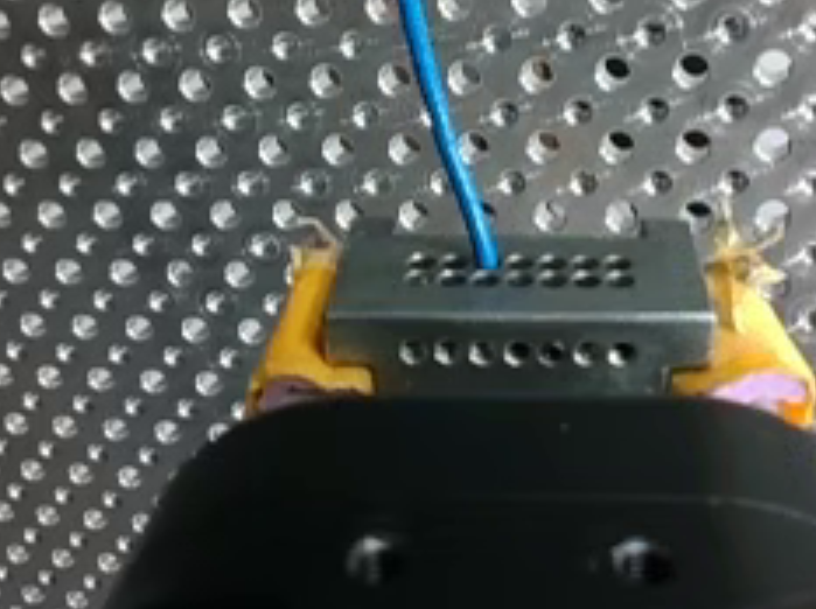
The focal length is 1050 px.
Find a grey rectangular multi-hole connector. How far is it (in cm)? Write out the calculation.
Location: (583, 320)
Edge pixels: (330, 308), (709, 308)
Size in pixels = 709 - 330 = 379 px
True size: about 4.2 cm
Distance = focal length * true size / size in pixels = 1050 * 4.2 / 379 = 11.6 cm
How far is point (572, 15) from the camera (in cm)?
26.6
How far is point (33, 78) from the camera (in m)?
0.311
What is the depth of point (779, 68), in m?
0.260
